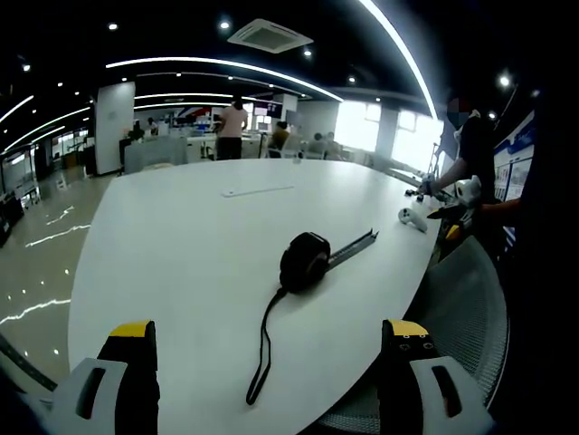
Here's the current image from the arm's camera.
Question: how far away is the tape measure at x=305, y=261 from the camera in this shot
No need to be exact.
Answer: 0.3 metres

Question: Which is more close to camera, the point at x=234, y=108 or the point at x=317, y=207?
Answer: the point at x=317, y=207

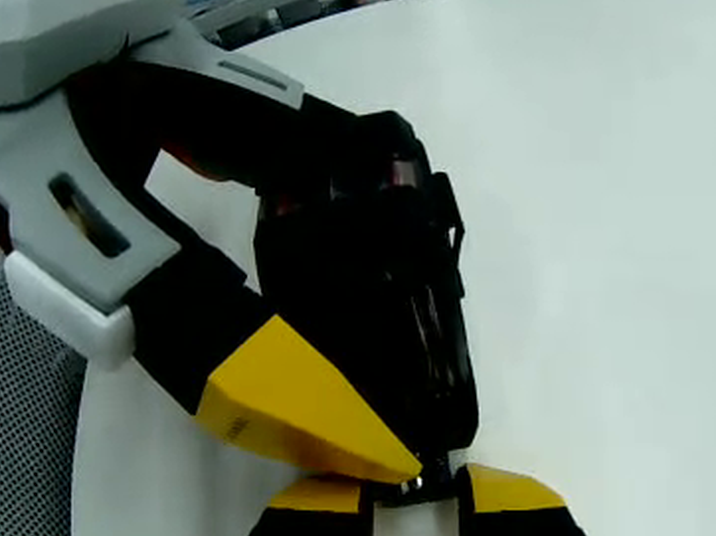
Question: how far away is the point at x=580, y=95 from the camera in this shot
No need to be exact.
Answer: 0.2 metres

Question: Which is more close to camera, the round black tape measure case at x=372, y=260 or the point at x=194, y=36?
Answer: the round black tape measure case at x=372, y=260

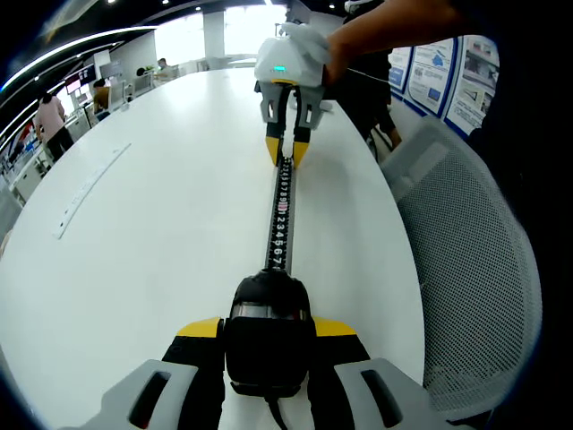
Question: how far away is the blade at x=282, y=210 from the camera in this shot
No need to be exact.
Answer: 0.2 metres

Question: Which is more close to camera, the point at x=225, y=159 or the black tape measure case at x=267, y=332?
Answer: the black tape measure case at x=267, y=332

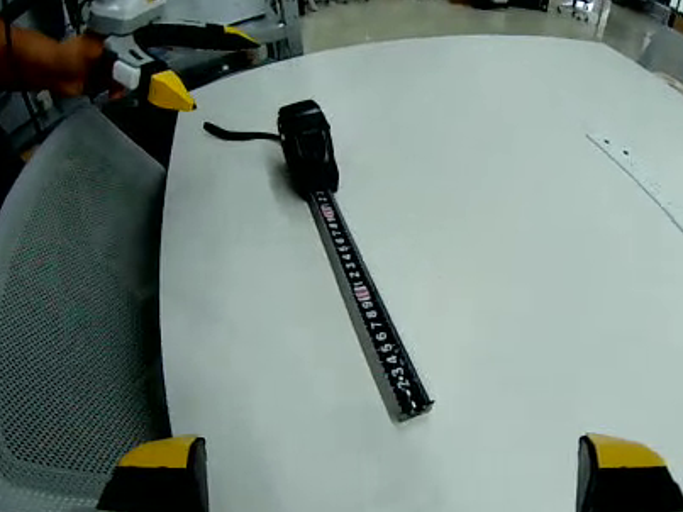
Question: how far away is the point at x=524, y=50 from the camera in this shot
No need to be exact.
Answer: 0.6 metres

Question: Which is more close to camera, the point at x=424, y=160 or the point at x=602, y=228?
Answer: the point at x=602, y=228

